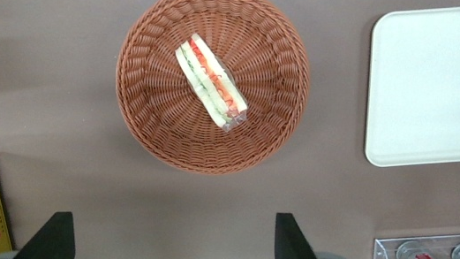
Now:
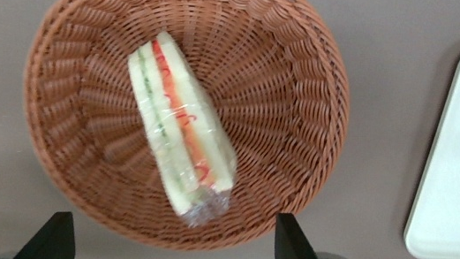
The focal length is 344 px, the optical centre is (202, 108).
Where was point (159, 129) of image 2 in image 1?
[200, 86]
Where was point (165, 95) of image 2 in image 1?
[201, 66]
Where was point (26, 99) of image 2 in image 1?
[117, 83]
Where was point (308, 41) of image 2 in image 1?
[278, 27]
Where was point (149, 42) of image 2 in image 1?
[186, 41]
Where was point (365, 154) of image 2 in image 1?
[328, 98]
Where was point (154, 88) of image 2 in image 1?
[194, 65]
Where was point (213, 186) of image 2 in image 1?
[236, 108]
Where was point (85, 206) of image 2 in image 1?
[155, 150]
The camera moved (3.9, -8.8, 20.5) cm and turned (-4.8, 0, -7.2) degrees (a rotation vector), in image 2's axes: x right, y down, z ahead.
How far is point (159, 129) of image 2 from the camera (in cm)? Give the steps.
Same point in image 1: (200, 86)
Lens distortion: small
Corrected for the turn = (200, 86) rotated by (4.8, 0, 7.2) degrees = (205, 57)
Shift in y = 57 - 129 = -72 px
Pixels from centre = 57 - 108 = -51 px
Depth = (focal length × move down - pixels from centre × move ahead) / shift = (344 × (-8.8) - (-51) × 20.5) / (-72) = (-3027.2 - (-1045.5)) / (-72) = -1981.7 / (-72) = 27.5 cm
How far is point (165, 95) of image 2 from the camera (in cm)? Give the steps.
Same point in image 1: (201, 66)
Lens distortion: small
Corrected for the turn = (201, 66) rotated by (4.8, 0, 7.2) degrees = (208, 37)
Shift in y = 37 - 95 = -58 px
Pixels from centre = 37 - 108 = -71 px
Depth = (focal length × move down - pixels from centre × move ahead) / shift = (344 × (-8.8) - (-71) × 20.5) / (-58) = (-3027.2 - (-1455.5)) / (-58) = -1571.7 / (-58) = 27.1 cm
